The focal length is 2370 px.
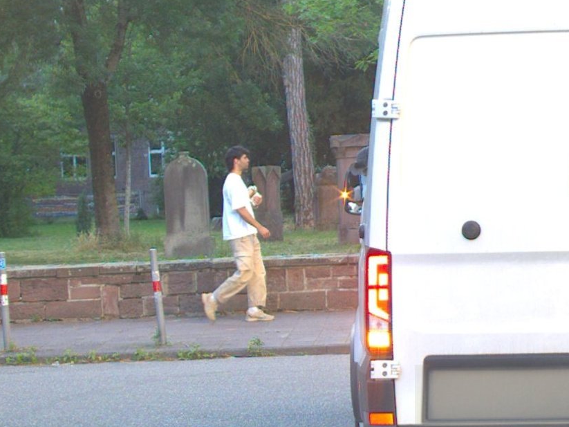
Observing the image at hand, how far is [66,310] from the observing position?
26099 mm

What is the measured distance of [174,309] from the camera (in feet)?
85.3

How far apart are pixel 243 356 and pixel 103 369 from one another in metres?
1.82

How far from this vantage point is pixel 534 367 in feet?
30.6

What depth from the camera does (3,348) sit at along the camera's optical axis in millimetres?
23629

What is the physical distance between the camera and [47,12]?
138ft

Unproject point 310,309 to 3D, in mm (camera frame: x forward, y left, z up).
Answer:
(25822, -290, -1034)

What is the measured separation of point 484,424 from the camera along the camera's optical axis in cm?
937

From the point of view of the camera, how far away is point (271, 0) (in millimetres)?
46680

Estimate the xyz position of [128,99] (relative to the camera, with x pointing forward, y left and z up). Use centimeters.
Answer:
(4651, 304, 221)

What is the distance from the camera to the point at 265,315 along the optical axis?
2558cm

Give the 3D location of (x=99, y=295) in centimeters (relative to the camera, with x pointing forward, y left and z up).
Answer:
(2607, 202, -89)

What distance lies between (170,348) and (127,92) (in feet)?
78.6

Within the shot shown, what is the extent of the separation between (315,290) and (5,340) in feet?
11.8

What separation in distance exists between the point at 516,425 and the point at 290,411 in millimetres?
7001

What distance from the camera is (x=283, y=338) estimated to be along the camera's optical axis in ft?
76.4
